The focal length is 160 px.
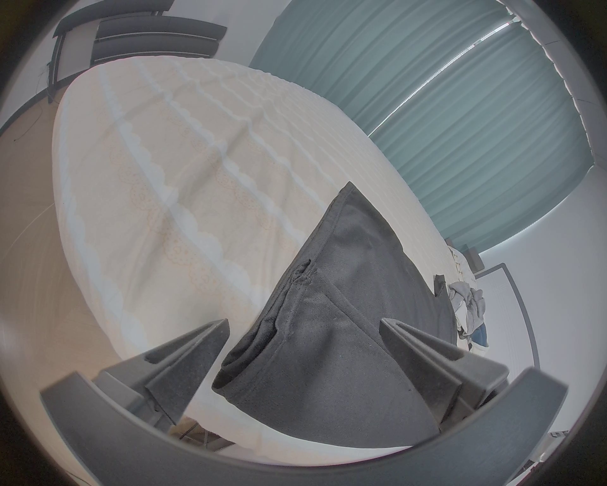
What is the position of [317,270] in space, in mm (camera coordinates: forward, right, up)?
(156, 14, -25)

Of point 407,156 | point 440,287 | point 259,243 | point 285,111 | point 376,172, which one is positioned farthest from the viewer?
point 407,156

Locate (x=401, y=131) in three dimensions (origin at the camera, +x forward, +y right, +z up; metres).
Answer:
(1.136, 0.873, 0.991)

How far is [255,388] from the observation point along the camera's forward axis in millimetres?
83

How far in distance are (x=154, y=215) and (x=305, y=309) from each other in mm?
140

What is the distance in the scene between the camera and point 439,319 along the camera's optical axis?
0.324 meters

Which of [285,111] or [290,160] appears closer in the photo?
[290,160]

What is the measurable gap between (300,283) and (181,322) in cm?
9.4

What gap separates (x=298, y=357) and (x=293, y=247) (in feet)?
0.314

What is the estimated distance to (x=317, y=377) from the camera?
0.107m

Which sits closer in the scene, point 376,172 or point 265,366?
point 265,366

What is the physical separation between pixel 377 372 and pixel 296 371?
0.101m

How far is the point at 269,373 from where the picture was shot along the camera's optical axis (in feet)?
0.305

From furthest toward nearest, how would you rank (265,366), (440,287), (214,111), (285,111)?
(440,287), (285,111), (214,111), (265,366)

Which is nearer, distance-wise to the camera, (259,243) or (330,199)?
(259,243)

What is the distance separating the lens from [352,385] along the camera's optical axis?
0.118m

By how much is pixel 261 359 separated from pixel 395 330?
8.3 cm

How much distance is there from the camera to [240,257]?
0.407ft

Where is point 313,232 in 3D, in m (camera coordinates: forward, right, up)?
(0.186, 0.012, 0.013)

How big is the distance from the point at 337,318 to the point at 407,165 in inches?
65.62

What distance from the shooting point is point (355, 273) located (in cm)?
19.1

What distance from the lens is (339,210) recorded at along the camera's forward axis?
23.0 cm

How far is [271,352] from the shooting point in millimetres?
99
